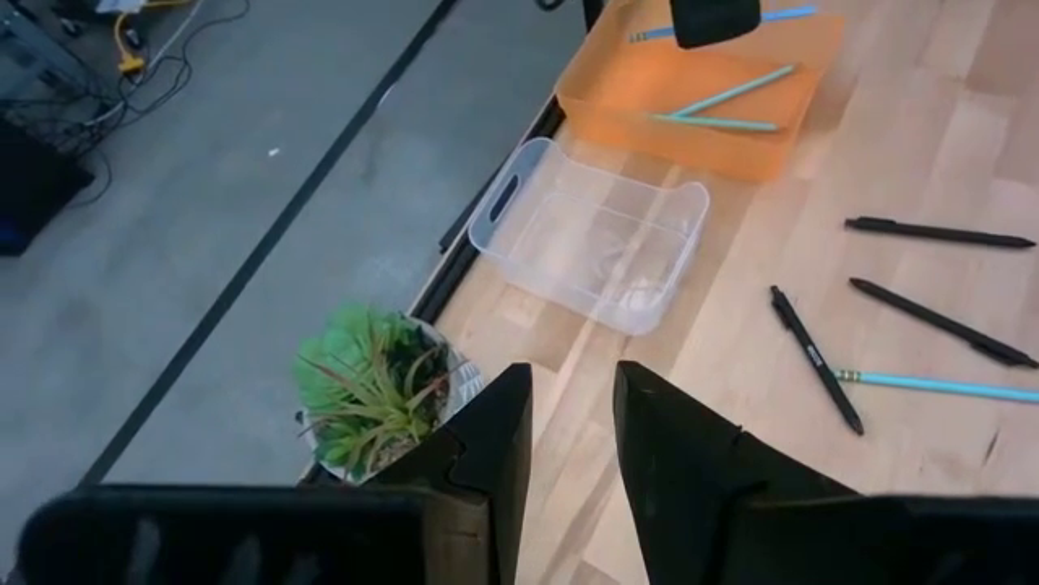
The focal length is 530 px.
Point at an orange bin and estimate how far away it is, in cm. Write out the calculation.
Location: (629, 80)
Endpoints: (583, 46), (808, 102)
Size in the image = sqrt((808 - 583)^2 + (102 - 46)^2) = 232 px
Real size: about 25.8 cm
Distance from the camera = focal length * real size / size in the image = 530 * 25.8 / 232 = 58.9 cm
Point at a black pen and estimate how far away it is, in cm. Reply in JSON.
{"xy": [781, 303], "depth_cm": 47.9}
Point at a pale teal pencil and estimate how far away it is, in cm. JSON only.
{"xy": [853, 376], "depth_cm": 44.4}
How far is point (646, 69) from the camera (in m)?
0.648
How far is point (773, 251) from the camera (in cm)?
51.0
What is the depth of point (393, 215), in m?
1.745
